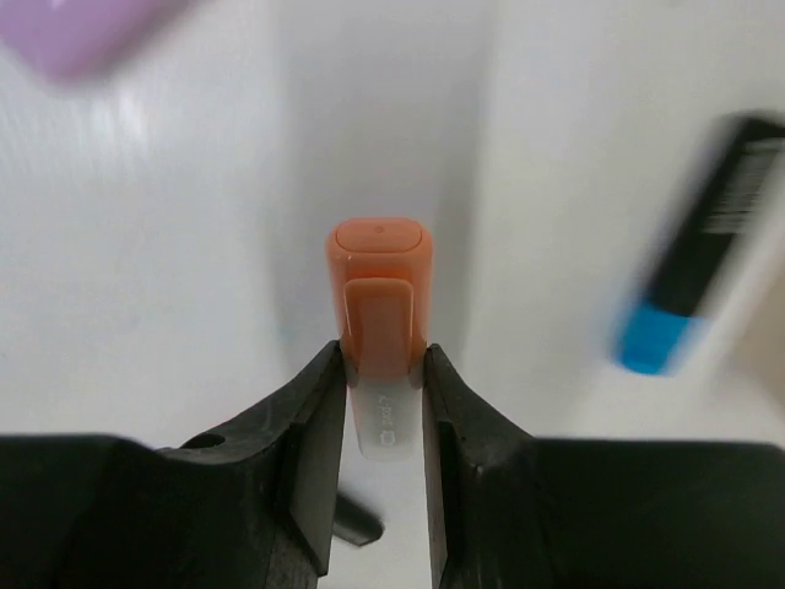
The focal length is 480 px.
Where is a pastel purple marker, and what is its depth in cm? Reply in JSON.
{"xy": [66, 37], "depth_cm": 13.0}
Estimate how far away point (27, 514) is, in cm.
3.0
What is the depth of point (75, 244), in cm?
17.2
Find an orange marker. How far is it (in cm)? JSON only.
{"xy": [380, 258], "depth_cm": 11.6}
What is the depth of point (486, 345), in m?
0.211
